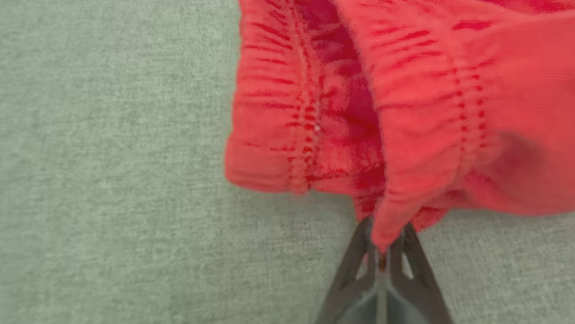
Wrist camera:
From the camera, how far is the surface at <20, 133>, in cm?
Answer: Maybe 13.3 centimeters.
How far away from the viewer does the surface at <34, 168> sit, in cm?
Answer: 12.5 centimeters from the camera.
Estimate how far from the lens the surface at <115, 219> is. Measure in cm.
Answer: Somewhere near 11.3 centimeters.
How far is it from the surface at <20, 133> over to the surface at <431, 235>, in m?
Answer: Around 0.123 meters, point to point.
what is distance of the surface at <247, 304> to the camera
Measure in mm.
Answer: About 97 millimeters.
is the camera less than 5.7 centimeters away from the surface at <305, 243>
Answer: No.
